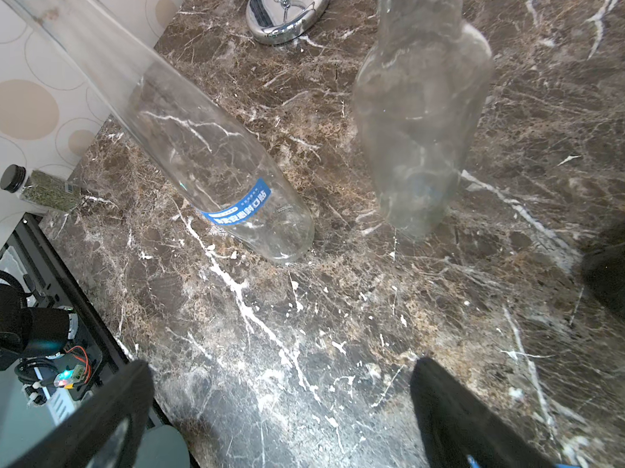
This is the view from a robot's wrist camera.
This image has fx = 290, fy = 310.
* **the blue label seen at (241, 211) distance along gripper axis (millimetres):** 121
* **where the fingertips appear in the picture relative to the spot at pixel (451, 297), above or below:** below
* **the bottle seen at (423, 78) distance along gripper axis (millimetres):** 67
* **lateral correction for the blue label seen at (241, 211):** left
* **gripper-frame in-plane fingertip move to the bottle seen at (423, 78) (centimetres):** right by 6, then up by 8
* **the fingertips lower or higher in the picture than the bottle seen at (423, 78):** lower
